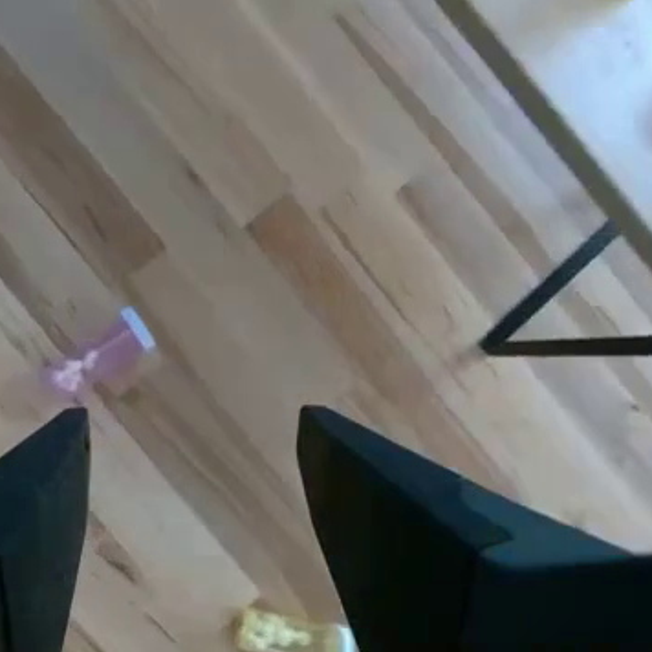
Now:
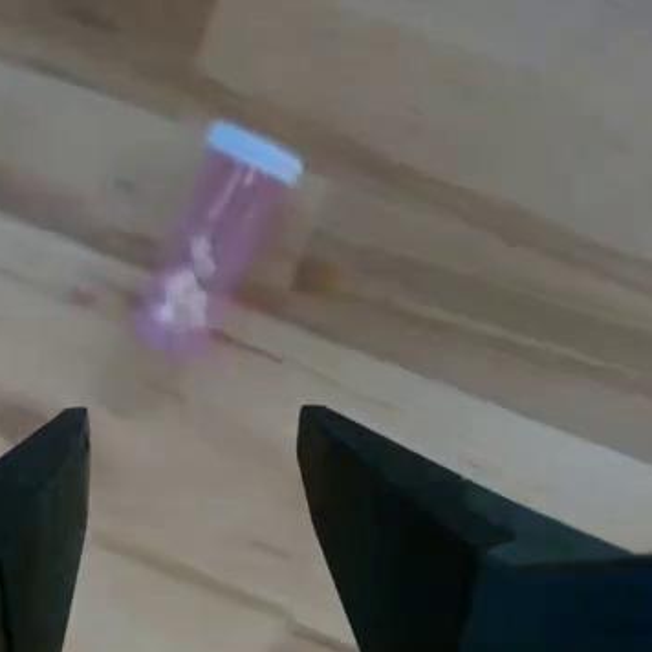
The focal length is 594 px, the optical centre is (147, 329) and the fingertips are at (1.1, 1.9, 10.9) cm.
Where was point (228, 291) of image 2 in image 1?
[92, 383]
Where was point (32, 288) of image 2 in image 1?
out of view
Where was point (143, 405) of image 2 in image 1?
[20, 416]
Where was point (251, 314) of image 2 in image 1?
[97, 400]
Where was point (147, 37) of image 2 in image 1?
[118, 253]
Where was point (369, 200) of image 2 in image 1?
[173, 376]
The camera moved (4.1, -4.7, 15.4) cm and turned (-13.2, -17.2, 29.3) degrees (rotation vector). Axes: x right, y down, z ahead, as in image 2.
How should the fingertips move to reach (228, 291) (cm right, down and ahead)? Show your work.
Same point in image 1: (92, 383)
Lens distortion: small
Corrected for the turn = (92, 383) rotated by (13.2, 17.2, -29.3) degrees = (265, 225)
Shift in y = 225 - 291 = -66 px
Pixels from centre = 225 - 329 = -104 px
Depth = (focal length · move down - pixels from centre · move ahead) / shift = (594 · (-4.7) - (-104) · 15.4) / (-66) = (-2791.8 - (-1601.6)) / (-66) = -1190.2 / (-66) = 18.0 cm
Right of the camera = (x - centre x) · depth / focal length = (228 - 147) · 18.0 / 594 = 2.5 cm
Down from the camera = (y - centre y) · depth / focal length = (291 - 329) · 18.0 / 594 = -1.2 cm
Offset = (right, down, depth) - fingertips = (2.5, -1.2, 18.0) - (1.1, 1.9, 10.9) = (1.4, -3.1, 7.1) cm
Between the fingers? no
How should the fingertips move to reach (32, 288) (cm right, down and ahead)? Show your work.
Same point in image 1: out of view, so can't triangulate
Estimated depth ≈ 18.7 cm
Right of the camera = (x - centre x) · depth / focal length = (32 - 147) · 18.7 / 594 = -3.6 cm
Down from the camera = (y - centre y) · depth / focal length = (288 - 329) · 18.7 / 594 = -1.3 cm
Offset = (right, down, depth) - fingertips = (-3.6, -1.3, 18.7) - (1.1, 1.9, 10.9) = (-4.7, -3.2, 7.8) cm
Between the fingers? no
